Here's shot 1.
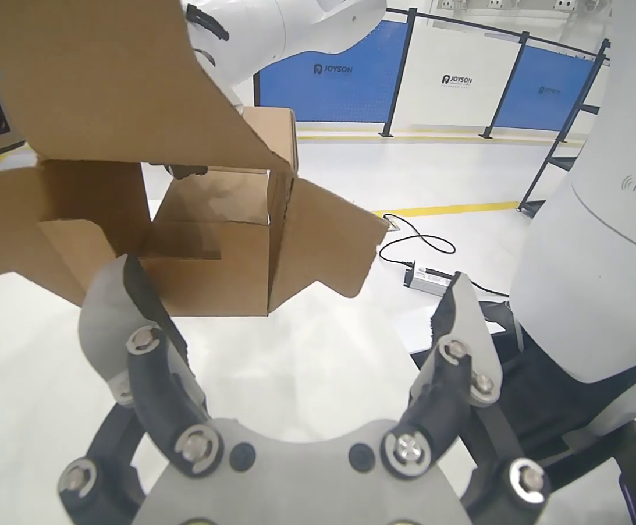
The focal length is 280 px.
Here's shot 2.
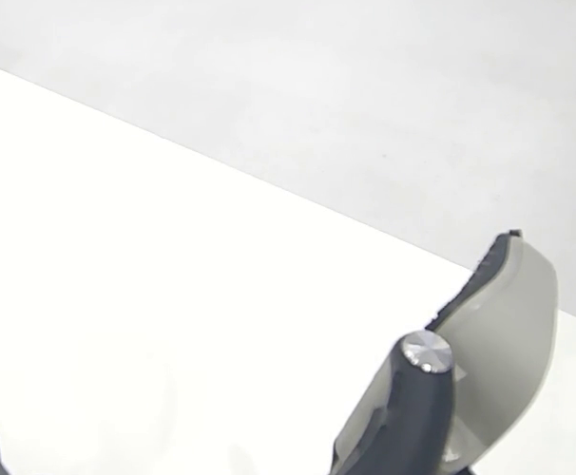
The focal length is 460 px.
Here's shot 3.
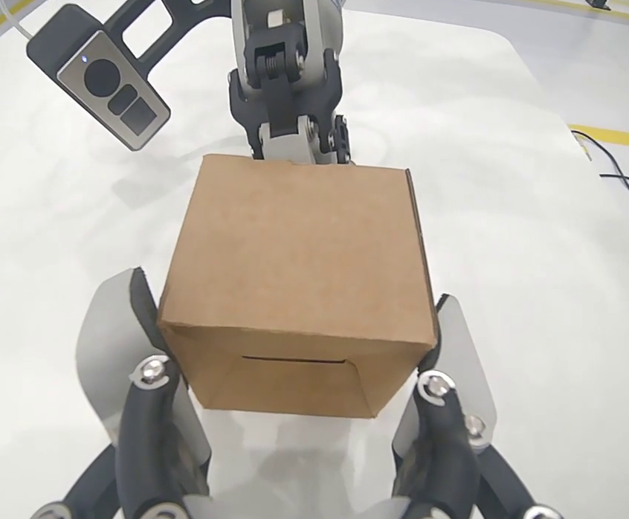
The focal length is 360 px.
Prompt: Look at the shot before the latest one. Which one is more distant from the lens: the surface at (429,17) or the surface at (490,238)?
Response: the surface at (429,17)

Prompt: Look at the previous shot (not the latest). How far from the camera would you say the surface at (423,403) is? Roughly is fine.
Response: about 7 cm

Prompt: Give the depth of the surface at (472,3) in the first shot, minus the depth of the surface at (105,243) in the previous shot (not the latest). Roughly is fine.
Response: 365 cm

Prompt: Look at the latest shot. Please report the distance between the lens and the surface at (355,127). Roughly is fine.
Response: about 32 cm

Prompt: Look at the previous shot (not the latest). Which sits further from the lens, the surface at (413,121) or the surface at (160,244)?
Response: the surface at (413,121)

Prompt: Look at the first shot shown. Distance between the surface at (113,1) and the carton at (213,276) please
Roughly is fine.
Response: about 9 cm

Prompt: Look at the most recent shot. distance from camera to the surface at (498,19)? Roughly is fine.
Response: about 221 cm

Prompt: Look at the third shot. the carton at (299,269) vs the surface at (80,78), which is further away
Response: the surface at (80,78)

